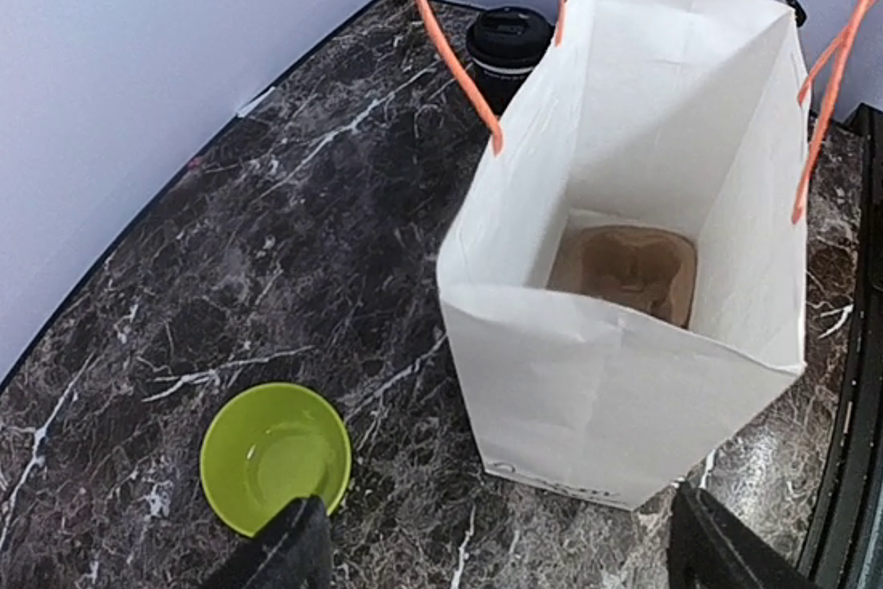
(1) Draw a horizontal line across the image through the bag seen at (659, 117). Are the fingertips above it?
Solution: no
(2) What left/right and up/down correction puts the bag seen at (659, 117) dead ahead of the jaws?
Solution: 10.7 centimetres right; 1.7 centimetres up
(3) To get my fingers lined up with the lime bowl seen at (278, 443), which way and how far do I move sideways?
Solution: 16.0 centimetres left
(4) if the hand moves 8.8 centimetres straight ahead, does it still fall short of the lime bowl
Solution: yes
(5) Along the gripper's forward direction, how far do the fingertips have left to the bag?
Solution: 28.1 centimetres
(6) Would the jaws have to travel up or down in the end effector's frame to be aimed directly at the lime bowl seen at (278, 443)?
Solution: down
